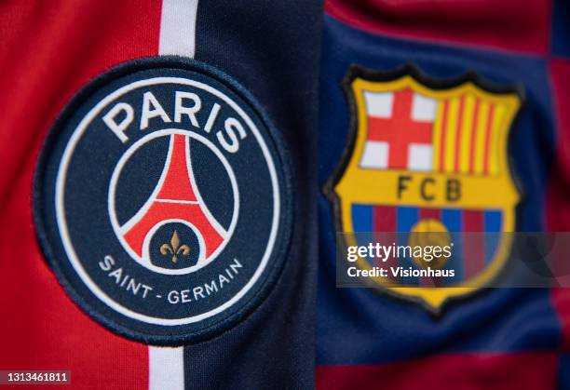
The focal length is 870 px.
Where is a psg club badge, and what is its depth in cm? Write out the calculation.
Location: (163, 202)
Edges: (146, 60), (183, 342)
Apparent span = √((183 - 146)² + (342 - 60)²) = 284 px
Actual span ≈ 7.4 cm
Depth = focal length × actual span / apparent span = 870 × 7.4 / 284 = 22.7 cm
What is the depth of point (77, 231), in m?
0.220
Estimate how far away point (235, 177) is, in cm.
23.3
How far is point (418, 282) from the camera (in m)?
0.253
